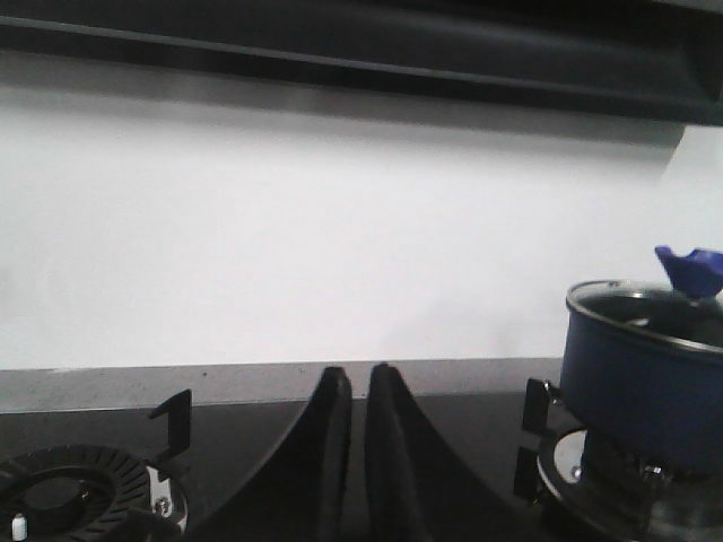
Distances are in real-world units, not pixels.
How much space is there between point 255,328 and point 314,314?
0.07m

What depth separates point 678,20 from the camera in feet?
2.05

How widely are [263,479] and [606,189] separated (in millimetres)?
684

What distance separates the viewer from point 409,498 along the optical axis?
6.9cm

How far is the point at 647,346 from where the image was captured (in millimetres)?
357

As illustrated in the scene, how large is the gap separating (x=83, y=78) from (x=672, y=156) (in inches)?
26.03

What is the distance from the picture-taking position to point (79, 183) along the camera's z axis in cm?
54.0

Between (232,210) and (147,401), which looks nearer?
(147,401)

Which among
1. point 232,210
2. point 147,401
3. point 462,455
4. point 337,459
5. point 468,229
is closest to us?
point 337,459

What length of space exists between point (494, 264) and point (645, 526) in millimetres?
335

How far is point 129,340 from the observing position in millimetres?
587

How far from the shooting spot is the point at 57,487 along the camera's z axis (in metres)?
0.34

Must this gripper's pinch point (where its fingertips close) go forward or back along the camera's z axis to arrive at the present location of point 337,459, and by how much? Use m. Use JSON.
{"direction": "back", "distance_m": 0.038}

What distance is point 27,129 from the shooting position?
52.0 centimetres

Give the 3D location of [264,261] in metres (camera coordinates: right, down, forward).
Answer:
(-0.105, 0.014, 0.600)

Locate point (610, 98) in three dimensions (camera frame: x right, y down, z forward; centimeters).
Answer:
(25.7, -15.5, 58.3)

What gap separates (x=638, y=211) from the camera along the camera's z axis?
69.3 cm

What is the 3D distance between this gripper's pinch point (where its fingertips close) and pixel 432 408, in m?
0.45

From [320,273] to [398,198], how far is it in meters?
0.12

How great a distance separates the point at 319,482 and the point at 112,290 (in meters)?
0.56

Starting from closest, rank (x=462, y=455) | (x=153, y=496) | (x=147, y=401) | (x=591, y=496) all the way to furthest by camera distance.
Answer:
(x=153, y=496) < (x=591, y=496) < (x=462, y=455) < (x=147, y=401)

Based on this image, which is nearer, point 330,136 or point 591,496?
point 591,496

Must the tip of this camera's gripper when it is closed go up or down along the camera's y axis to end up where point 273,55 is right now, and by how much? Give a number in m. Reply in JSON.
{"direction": "up", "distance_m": 0.202}

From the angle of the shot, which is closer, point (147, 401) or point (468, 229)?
point (147, 401)

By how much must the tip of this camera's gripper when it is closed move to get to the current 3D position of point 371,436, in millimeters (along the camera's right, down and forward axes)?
(2, 0, -18)

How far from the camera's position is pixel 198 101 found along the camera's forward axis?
0.55m

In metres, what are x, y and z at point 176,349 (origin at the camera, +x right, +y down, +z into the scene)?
(-0.199, 0.109, 0.601)
